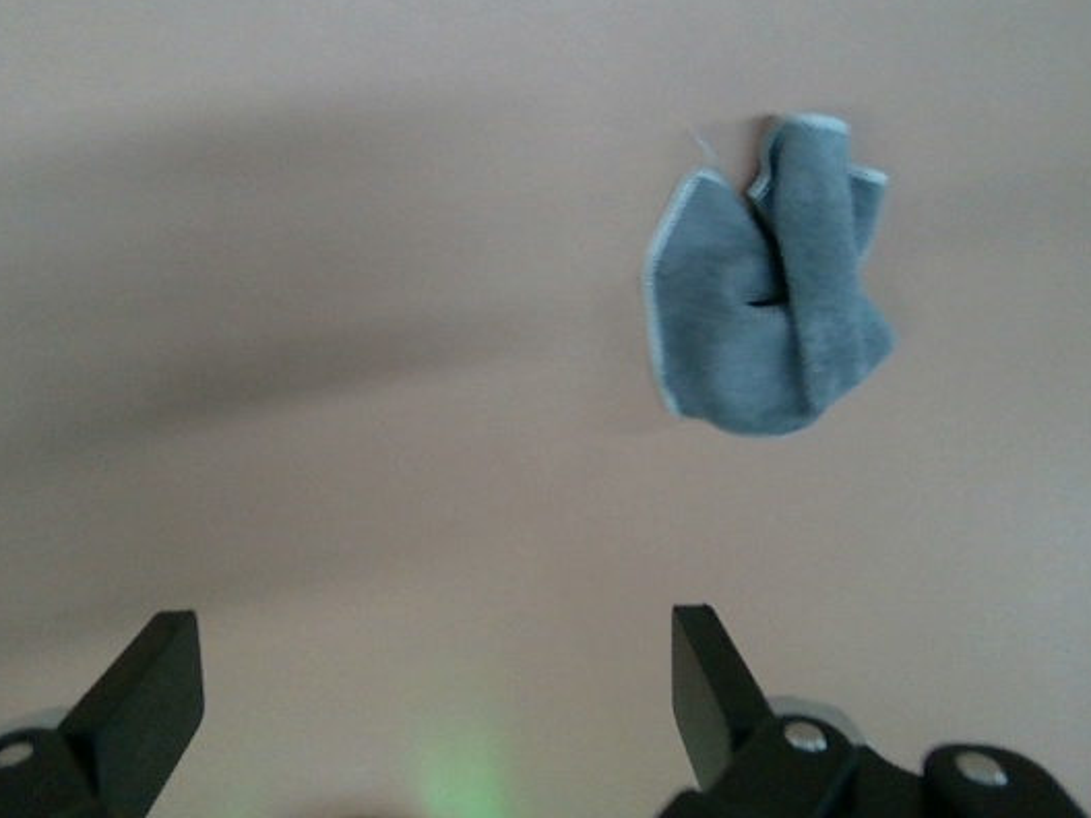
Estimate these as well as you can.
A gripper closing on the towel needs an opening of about 4.3 in.
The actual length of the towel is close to 6.4 in.
